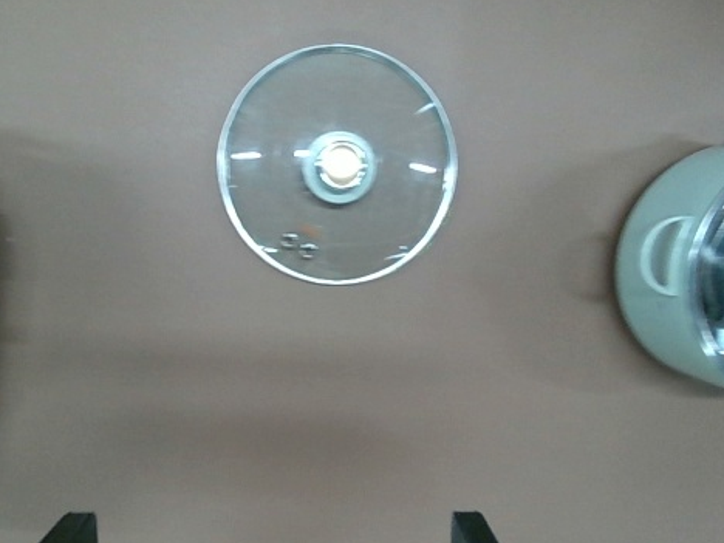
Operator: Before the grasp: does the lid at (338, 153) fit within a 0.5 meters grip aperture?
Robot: yes
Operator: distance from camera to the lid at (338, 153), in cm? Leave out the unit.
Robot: 58.7
